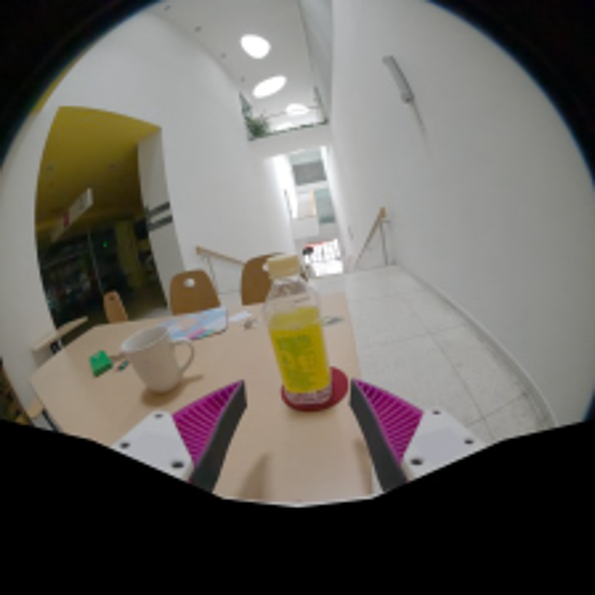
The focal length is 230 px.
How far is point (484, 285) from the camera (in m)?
1.50
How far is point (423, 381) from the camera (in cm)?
126.1
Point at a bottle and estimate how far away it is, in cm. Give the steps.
Location: (293, 309)
Edges: (270, 334), (320, 325)
Size in pixels = sqrt((320 - 270)**2 + (334 - 325)**2) = 51 px
Actual size ~ 5.2 cm
Distance = focal length * actual size / size in pixels = 230 * 5.2 / 51 = 23.5 cm
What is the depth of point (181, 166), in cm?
332.5
